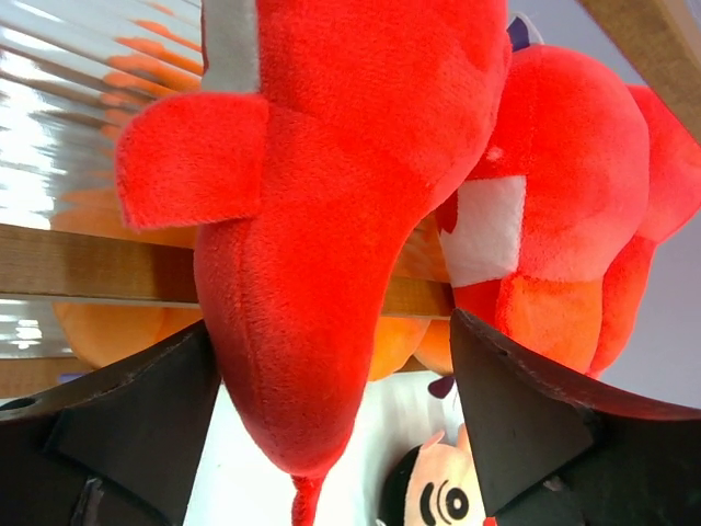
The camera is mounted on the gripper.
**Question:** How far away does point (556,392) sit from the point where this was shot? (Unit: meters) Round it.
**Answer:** Roughly 0.08 metres.

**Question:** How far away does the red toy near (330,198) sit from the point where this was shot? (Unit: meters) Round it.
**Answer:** Roughly 0.11 metres.

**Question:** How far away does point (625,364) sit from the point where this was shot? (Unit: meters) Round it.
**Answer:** Roughly 0.43 metres.

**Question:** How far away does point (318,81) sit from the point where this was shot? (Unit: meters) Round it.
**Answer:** Roughly 0.11 metres.

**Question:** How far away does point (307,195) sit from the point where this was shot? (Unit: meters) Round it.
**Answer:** Roughly 0.11 metres.

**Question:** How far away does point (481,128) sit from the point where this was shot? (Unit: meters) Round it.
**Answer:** Roughly 0.14 metres.

